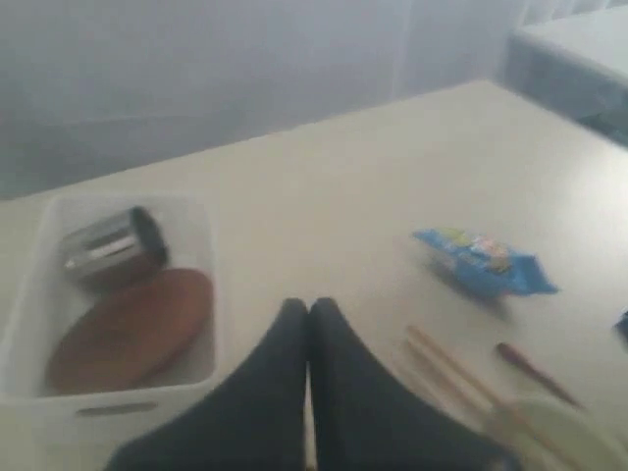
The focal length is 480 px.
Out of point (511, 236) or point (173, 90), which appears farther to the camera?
point (173, 90)

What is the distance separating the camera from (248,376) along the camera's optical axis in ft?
0.261

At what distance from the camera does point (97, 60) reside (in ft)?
2.574

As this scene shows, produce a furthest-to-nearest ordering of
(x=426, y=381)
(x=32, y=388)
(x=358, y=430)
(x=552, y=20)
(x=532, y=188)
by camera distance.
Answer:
(x=552, y=20) > (x=532, y=188) > (x=426, y=381) > (x=32, y=388) > (x=358, y=430)

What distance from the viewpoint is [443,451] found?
0.183 ft

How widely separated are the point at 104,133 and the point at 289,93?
386 millimetres

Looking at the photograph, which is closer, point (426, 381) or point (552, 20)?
point (426, 381)

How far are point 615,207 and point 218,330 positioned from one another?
641mm

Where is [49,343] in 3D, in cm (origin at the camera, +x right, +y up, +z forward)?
(-22.7, -11.2, 42.1)

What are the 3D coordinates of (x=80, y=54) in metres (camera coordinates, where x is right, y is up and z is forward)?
(-0.363, 0.250, 0.765)

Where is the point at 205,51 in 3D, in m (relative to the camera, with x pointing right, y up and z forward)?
(-0.193, 0.294, 0.879)

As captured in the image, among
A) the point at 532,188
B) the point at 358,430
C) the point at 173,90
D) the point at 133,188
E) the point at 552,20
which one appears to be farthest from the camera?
the point at 552,20

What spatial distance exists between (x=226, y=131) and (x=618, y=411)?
0.806 metres

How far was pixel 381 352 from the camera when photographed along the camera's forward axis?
1.550 ft

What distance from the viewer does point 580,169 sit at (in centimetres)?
80.3

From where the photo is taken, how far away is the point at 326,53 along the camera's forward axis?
40.88 inches

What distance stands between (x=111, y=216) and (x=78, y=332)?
0.380 feet

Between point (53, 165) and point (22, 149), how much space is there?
57mm

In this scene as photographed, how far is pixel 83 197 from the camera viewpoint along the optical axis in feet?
1.557

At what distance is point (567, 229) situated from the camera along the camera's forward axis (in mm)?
668

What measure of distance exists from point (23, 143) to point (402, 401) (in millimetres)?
883

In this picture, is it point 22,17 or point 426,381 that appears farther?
point 22,17

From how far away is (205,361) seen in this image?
0.389 metres
